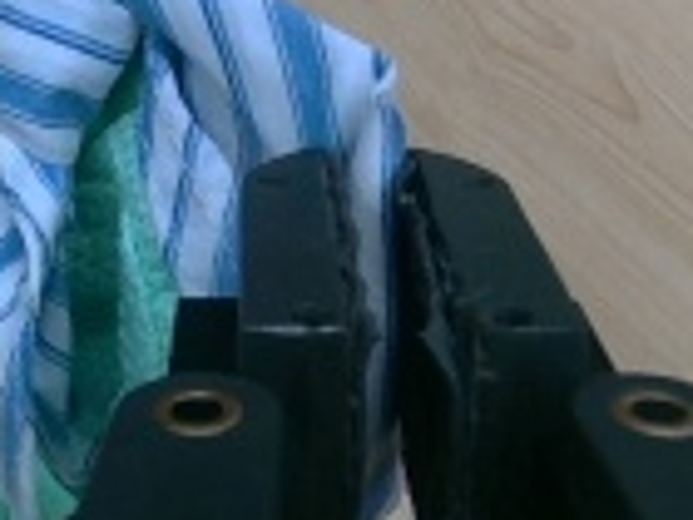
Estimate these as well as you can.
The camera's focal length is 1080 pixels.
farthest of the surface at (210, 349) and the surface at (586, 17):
surface at (586, 17)
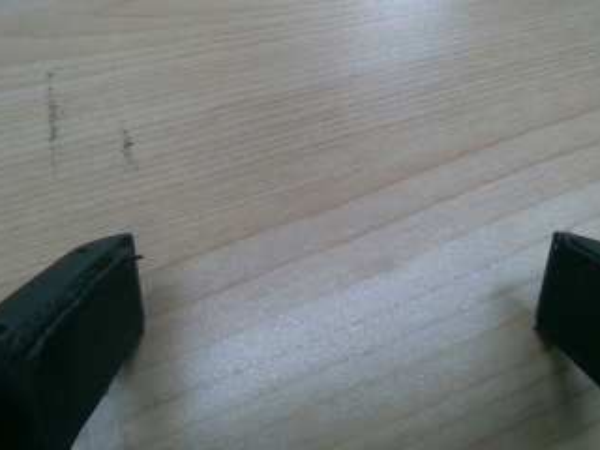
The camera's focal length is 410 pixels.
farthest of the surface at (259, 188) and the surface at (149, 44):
surface at (149, 44)
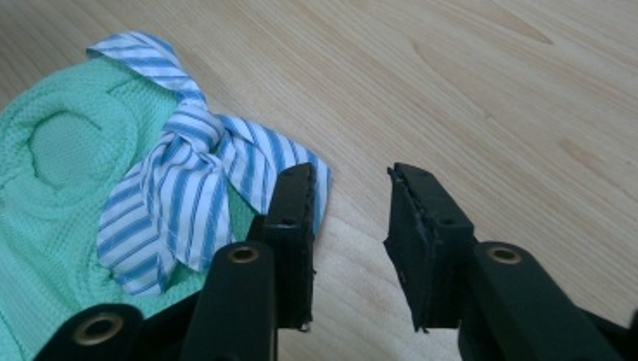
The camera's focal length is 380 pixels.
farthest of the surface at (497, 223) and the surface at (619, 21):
surface at (619, 21)
